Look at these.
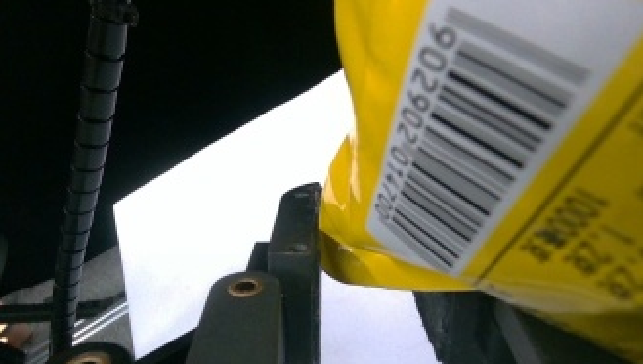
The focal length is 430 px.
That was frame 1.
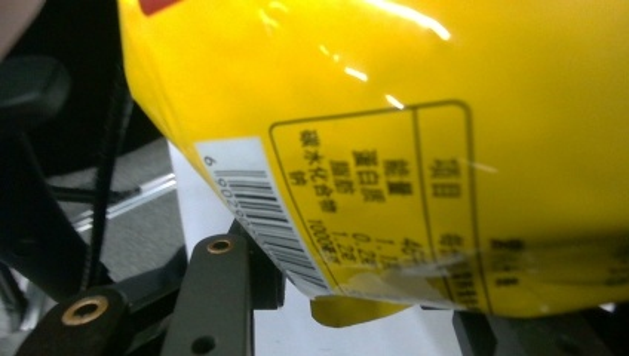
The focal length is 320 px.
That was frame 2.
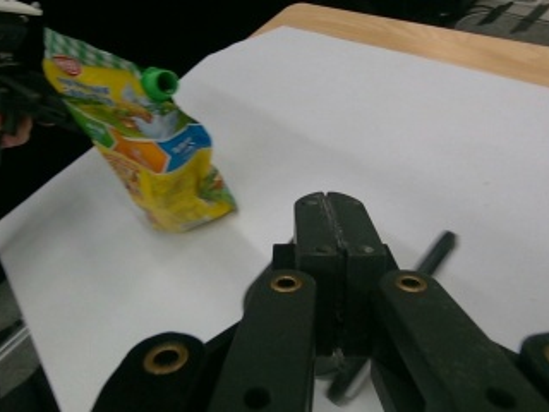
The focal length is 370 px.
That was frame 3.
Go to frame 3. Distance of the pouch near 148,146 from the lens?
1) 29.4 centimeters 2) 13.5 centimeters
1)
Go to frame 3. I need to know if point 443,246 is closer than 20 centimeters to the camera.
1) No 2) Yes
1)
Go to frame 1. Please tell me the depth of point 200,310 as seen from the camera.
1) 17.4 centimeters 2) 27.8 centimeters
2)
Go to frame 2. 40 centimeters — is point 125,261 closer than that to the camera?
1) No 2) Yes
1)
